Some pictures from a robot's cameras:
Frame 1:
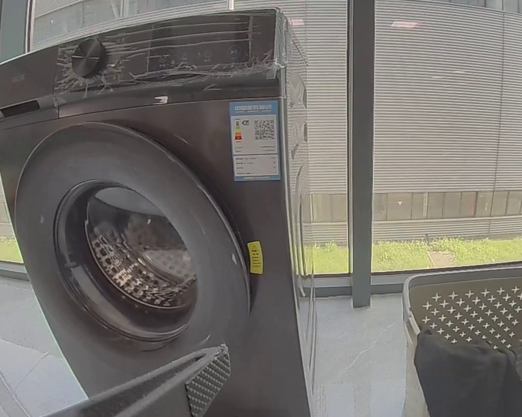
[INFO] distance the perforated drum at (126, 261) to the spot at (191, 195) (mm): 292
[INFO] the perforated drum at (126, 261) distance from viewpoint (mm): 627
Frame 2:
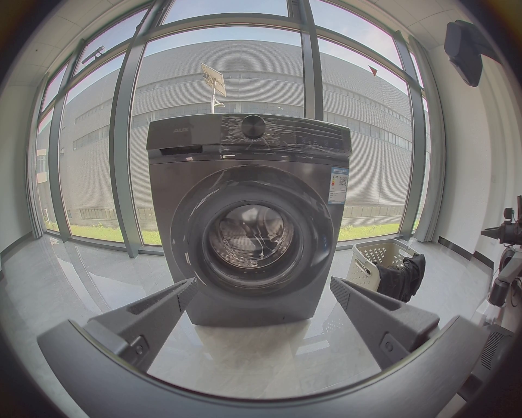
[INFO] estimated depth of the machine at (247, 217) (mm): 407
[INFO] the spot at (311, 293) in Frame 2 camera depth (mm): 507
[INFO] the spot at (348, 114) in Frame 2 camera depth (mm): 895
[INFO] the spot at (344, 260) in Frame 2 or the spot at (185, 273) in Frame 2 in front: spot at (185, 273) in Frame 2
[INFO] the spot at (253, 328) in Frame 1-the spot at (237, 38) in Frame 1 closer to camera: spot at (237, 38) in Frame 1
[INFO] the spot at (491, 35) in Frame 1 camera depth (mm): 777
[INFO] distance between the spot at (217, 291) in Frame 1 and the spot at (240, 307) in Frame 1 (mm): 44
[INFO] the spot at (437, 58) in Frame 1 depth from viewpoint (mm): 860
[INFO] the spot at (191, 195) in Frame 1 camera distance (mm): 430
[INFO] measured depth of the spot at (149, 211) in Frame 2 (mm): 1005
